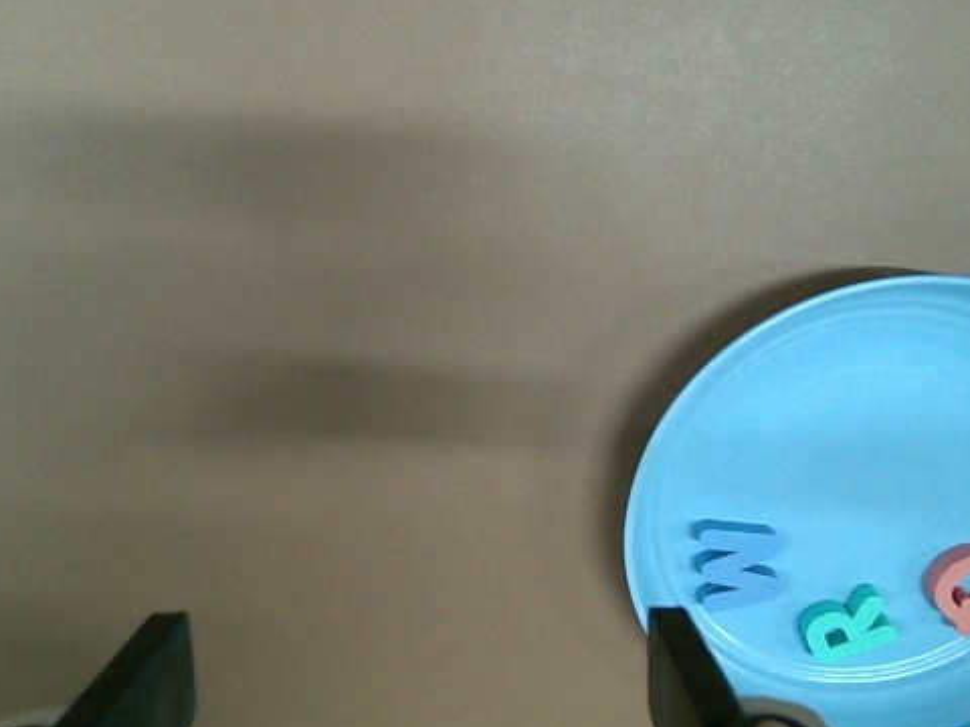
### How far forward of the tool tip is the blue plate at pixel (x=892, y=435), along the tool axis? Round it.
0.13 meters.

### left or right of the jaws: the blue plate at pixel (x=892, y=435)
Right.

